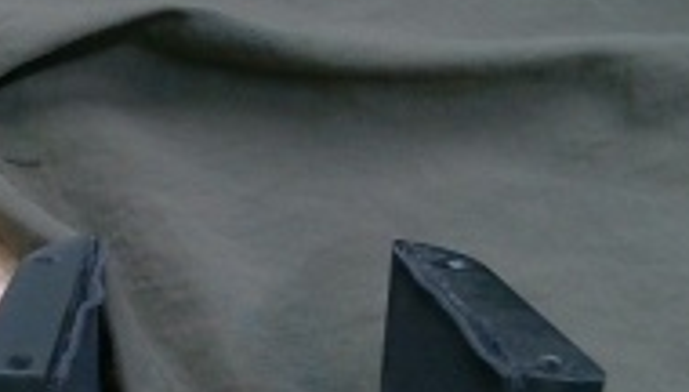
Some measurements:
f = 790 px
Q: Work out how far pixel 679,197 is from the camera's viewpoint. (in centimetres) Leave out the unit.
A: 15.0
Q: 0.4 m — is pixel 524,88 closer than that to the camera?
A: yes
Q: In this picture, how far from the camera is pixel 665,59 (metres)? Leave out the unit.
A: 0.164
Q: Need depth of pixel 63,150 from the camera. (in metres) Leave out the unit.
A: 0.108
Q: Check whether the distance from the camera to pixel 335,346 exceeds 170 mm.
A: no
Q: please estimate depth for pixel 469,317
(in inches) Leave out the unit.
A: 3.2
